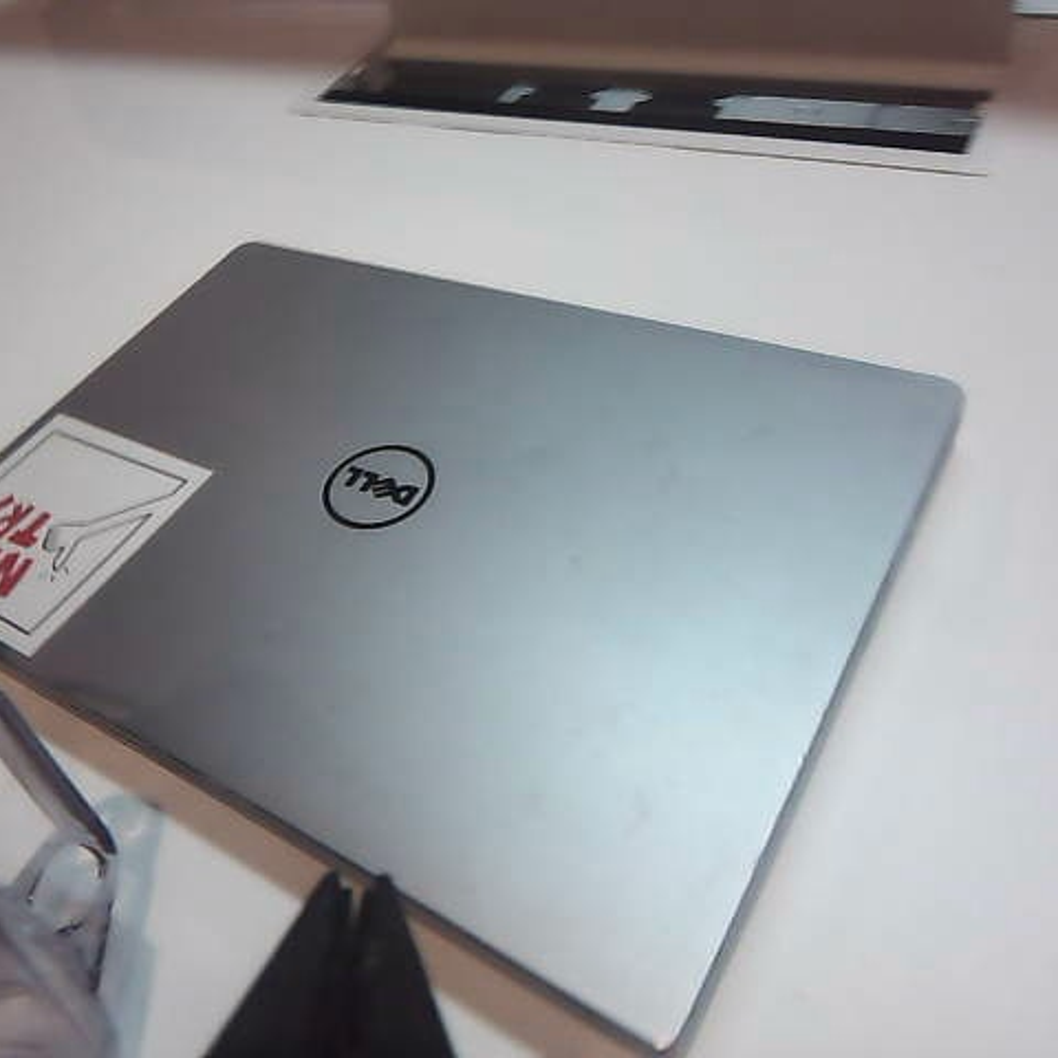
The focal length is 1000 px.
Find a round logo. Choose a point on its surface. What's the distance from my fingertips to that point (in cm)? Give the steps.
Where the fingertips would meet: pixel (359, 916), depth ≈ 9.6 cm
Round logo: pixel (375, 486), depth ≈ 34.7 cm
Ahead = object depth - fingertip depth = 34.7 - 9.6 = 25.1 cm
Right of the fingertips ≈ -1.8 cm
Down from the fingertips ≈ -5.1 cm
Straight-line distance = √(ahead² + right² + down²) = √(25.1² + (-1.8)² + (-5.1)²) = 25.7 cm
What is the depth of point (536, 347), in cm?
38.2
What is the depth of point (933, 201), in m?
0.43
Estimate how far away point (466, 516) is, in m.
0.33
